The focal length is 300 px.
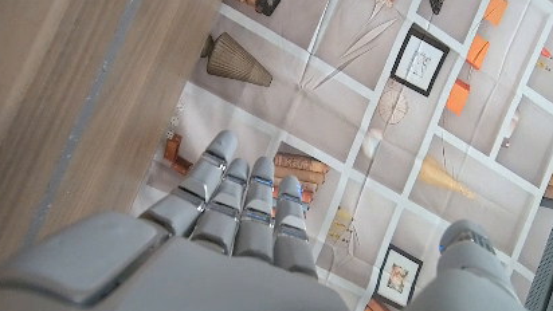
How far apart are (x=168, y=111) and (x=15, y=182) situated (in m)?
0.303

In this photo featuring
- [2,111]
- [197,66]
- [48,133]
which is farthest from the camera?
[197,66]

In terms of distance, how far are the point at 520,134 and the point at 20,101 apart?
863mm

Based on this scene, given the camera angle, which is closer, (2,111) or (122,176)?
(2,111)

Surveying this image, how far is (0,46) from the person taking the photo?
0.171 metres

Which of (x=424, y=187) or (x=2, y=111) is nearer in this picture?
(x=2, y=111)

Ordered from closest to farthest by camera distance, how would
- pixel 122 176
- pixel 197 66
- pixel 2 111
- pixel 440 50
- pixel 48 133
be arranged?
pixel 2 111
pixel 48 133
pixel 122 176
pixel 197 66
pixel 440 50

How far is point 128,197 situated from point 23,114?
299 millimetres

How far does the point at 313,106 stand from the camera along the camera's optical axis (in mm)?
602

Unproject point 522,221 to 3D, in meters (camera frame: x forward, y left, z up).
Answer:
(0.674, -0.572, -0.144)

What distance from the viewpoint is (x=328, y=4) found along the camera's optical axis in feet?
2.019

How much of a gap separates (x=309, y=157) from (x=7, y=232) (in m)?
0.460

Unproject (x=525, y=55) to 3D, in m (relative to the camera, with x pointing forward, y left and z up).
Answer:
(0.683, -0.558, 0.204)

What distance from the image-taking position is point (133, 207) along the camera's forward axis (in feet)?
1.736

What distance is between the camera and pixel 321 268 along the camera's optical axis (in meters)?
0.597

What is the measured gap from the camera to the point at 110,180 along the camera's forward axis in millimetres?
384

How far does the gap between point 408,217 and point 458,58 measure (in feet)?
1.097

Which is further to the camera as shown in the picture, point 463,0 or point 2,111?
point 463,0

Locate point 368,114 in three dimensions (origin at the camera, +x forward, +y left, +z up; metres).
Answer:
(0.621, -0.189, 0.075)

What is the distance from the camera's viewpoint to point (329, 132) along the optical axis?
60.6 cm

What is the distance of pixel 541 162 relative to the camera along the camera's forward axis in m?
0.685

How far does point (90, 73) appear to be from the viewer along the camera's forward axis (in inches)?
10.25

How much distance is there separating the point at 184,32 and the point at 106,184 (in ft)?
0.731
